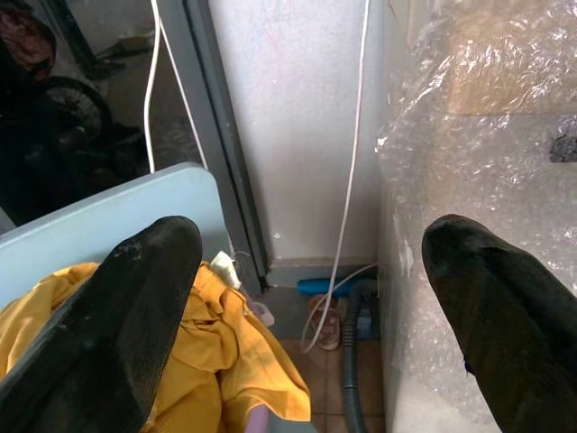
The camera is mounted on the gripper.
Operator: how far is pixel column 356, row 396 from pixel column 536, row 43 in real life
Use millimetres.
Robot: 828 millimetres
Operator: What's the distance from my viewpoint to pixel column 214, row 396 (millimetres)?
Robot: 318 millimetres
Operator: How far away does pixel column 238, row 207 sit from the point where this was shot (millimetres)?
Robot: 927 millimetres
